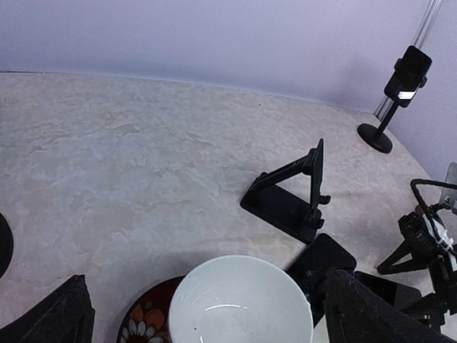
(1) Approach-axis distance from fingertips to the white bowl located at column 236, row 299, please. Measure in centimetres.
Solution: Estimated 8.6cm.
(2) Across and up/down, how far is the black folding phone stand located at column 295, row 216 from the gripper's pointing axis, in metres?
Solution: Shift 0.129m to the right and 0.158m down.
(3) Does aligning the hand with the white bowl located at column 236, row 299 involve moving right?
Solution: Yes.
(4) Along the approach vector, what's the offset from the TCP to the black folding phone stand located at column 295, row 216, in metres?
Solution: 0.234m in the pointing direction.
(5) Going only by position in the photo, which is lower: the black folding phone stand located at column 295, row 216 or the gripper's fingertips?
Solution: In the photo, the gripper's fingertips appear lower than the black folding phone stand located at column 295, row 216.
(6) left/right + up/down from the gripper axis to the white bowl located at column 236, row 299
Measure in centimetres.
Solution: Move the gripper 2.8cm to the right and 13.3cm down.
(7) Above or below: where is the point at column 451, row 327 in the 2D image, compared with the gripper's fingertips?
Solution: In the 2D image, the point at column 451, row 327 is below the gripper's fingertips.
